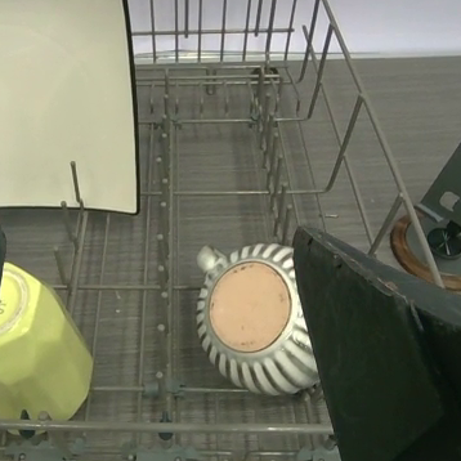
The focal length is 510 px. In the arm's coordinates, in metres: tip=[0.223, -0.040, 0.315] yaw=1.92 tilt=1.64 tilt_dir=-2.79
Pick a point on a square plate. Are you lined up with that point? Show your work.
Square plate: pixel (8, 80)
Spot straight below the gripper: (158, 452)
Error right in the picture ≈ -0.118 m
Error up in the picture ≈ 0.247 m
Picture right, in the arm's axes = (cos(yaw), sin(yaw)) = (cos(1.92), sin(1.92)) = (-0.342, 0.940)
Picture up, in the arm's axes = (-sin(yaw), cos(yaw)) = (-0.940, -0.342)
Move = error right × picture right + error up × picture up = -0.118 × (-0.342, 0.940) + 0.247 × (-0.940, -0.342) = (-0.192, -0.195) m
Target = tip + move = (0.223, -0.040) + (-0.192, -0.195) = (0.031, -0.235) m
Length of the move = √((-0.192)² + (-0.195)²) = 0.274 m
Lined up (within 0.02 m)? 0.274 ≥ 0.02, so no
